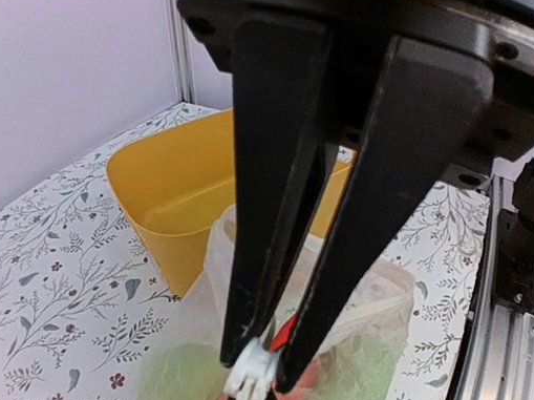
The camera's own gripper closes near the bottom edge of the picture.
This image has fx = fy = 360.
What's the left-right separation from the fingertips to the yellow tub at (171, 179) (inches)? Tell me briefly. Should be 4.5 inches left.
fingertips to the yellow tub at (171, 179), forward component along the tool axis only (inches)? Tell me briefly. 16.0 inches or so.
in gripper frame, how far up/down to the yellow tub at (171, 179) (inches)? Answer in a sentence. Move 3.0 inches down.
